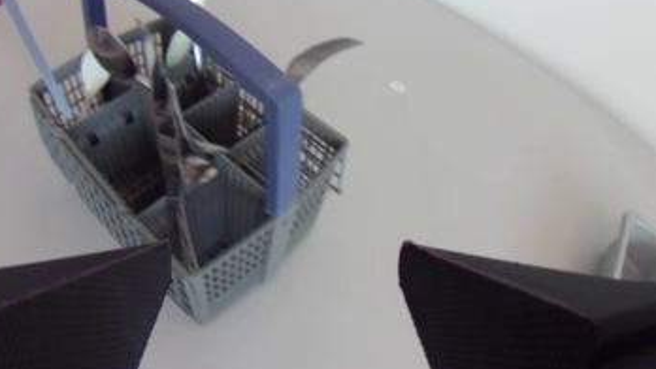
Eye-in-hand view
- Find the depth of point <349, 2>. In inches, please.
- I'd say 25.3 in.
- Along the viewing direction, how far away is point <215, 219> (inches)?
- 12.4 in, roughly.
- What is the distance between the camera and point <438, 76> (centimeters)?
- About 56.8 cm from the camera.
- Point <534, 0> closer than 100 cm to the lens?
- Yes
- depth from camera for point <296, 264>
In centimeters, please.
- 37.1 cm, roughly.
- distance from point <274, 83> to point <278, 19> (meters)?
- Approximately 0.431 m.
